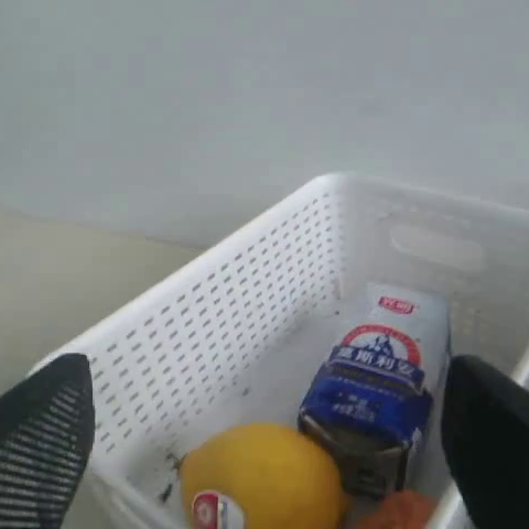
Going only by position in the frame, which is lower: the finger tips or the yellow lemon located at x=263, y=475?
In the frame, the yellow lemon located at x=263, y=475 appears lower than the finger tips.

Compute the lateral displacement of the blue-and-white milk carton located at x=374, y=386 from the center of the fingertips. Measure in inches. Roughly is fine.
I'd say 2 inches to the right.

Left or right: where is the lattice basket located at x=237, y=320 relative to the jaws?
For the lattice basket located at x=237, y=320, it's left.

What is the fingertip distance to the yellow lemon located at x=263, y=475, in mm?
It measures 94 millimetres.

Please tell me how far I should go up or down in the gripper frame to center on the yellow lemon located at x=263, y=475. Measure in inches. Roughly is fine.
The gripper should go 3 inches down.

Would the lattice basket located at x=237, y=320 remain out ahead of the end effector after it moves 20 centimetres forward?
No.

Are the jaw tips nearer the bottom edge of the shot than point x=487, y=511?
No.

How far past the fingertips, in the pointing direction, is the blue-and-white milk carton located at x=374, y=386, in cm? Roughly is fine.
9 centimetres along the approach axis.

